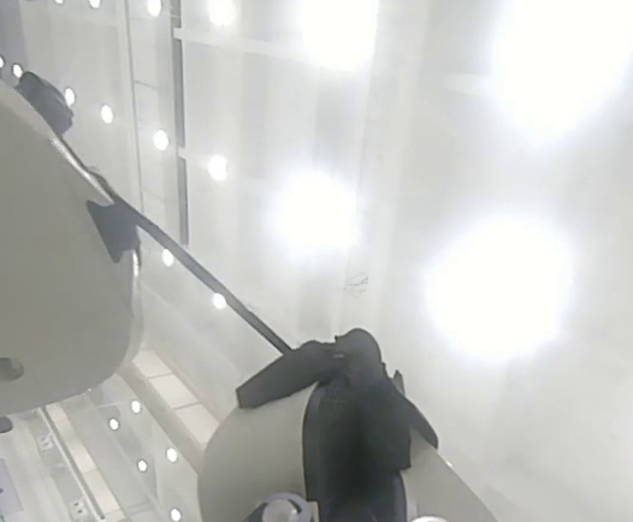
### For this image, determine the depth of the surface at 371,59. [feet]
15.3

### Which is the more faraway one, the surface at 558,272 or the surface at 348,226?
surface at 348,226

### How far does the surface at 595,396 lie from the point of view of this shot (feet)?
11.4

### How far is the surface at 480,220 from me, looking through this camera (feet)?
13.0

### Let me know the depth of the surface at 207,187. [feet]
20.6

